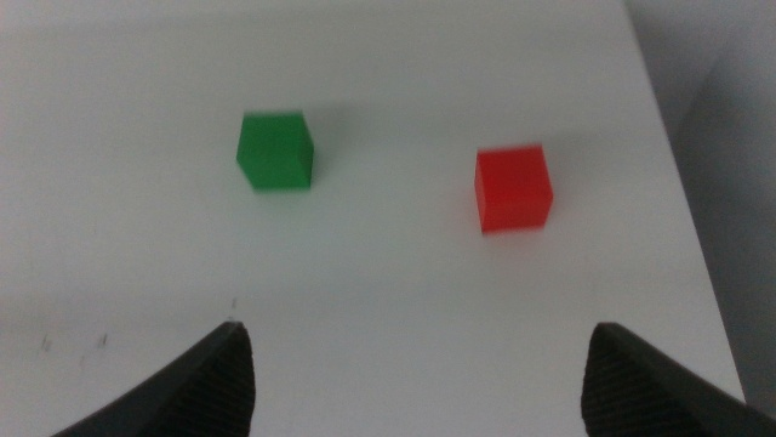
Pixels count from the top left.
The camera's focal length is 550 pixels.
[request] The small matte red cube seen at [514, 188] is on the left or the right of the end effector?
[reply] From what I can see, right.
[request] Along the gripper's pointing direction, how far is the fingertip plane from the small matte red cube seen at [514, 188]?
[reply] Close to 289 mm.
